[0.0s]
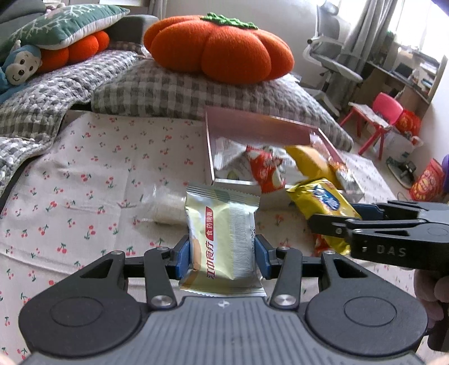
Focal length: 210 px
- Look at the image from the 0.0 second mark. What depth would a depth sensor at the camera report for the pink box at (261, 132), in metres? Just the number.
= 0.410
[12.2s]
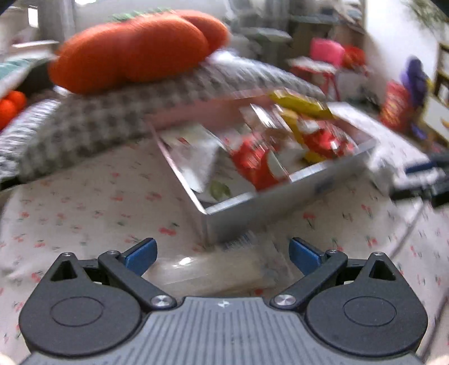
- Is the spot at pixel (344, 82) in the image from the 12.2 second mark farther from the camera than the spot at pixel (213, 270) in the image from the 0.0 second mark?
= Yes.
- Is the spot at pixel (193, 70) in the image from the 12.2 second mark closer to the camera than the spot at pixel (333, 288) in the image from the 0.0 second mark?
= No.
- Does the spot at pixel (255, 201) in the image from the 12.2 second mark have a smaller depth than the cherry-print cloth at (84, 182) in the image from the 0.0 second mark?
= Yes.
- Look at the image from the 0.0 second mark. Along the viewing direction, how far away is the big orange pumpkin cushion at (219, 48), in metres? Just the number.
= 0.320
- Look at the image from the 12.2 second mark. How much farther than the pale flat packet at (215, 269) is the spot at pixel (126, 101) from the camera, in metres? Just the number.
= 0.130
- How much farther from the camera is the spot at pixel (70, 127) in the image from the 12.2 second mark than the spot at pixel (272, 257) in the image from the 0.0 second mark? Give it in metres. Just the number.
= 0.135
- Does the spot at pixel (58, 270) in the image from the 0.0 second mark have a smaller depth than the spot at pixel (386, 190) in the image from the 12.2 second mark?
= Yes.
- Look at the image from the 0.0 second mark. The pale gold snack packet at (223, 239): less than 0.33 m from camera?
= Yes.
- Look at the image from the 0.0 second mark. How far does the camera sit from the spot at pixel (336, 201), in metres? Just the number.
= 0.187
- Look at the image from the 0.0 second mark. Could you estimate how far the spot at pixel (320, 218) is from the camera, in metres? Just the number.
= 0.169
